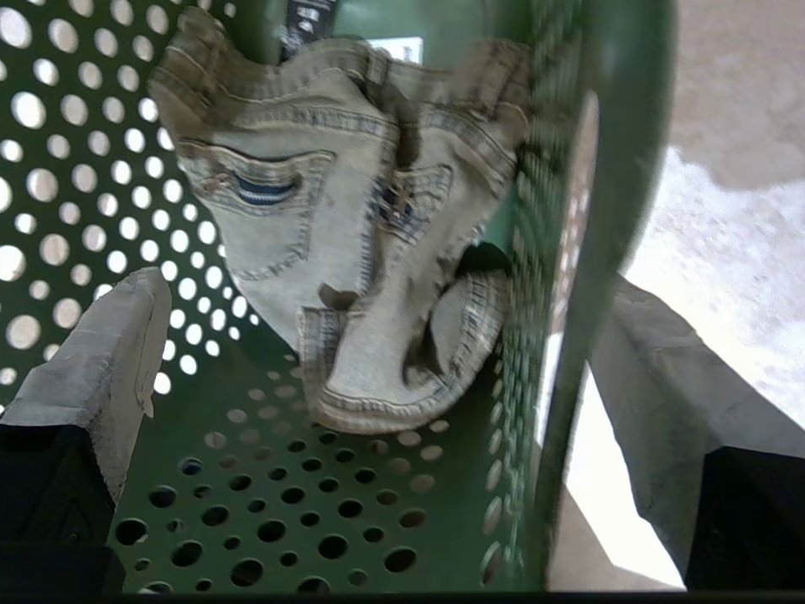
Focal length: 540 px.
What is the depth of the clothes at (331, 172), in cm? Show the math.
Real span ≈ 26.6 cm
Edges: (308, 405), (345, 38)
Span in the image = √((345 − 308)² + (405 − 38)²) = 369 px
Depth = focal length × real span ÷ span in the image = 540 × 26.6 ÷ 369 = 38.9 cm
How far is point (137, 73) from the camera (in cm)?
34.2
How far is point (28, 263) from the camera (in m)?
0.290
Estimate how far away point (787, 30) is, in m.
0.334
